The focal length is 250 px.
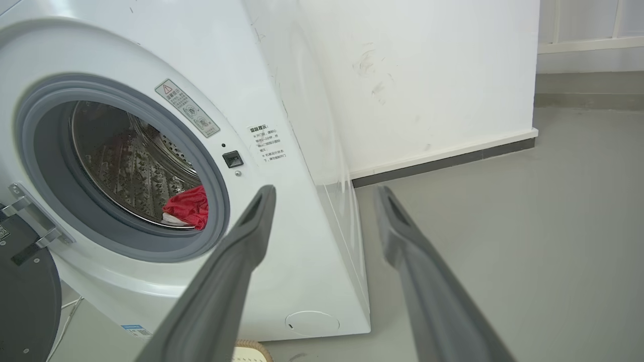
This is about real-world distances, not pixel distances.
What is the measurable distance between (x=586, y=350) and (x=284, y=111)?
2.162ft

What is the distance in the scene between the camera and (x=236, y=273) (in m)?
0.073

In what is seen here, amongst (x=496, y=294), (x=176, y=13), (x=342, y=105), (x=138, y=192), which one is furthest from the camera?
(x=342, y=105)

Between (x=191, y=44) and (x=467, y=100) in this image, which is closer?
(x=191, y=44)

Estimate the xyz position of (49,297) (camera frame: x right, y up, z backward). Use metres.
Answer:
(-0.495, -0.219, -0.423)

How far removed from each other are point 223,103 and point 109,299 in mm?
567

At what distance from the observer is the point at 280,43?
0.334 m

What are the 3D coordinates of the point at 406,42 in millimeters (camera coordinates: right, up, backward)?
(263, 415, -755)

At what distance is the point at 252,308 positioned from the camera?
1.651ft

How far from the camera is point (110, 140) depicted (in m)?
0.622

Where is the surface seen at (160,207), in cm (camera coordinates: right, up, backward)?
(-42.5, -8.0, -65.3)

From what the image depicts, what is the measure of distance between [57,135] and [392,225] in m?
0.577

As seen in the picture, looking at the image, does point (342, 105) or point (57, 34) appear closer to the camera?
point (57, 34)

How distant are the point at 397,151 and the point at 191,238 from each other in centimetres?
74.8

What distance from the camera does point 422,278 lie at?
0.074m

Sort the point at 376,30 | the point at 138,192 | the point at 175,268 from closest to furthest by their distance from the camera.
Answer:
the point at 175,268
the point at 138,192
the point at 376,30

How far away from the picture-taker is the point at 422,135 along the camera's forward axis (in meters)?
0.904

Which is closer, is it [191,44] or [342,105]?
[191,44]

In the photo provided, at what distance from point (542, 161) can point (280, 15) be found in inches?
37.42

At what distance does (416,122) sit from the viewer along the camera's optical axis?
0.882 m

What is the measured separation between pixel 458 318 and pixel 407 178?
0.983 m

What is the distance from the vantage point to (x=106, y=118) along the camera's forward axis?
59.3 centimetres

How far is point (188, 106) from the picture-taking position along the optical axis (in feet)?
1.013
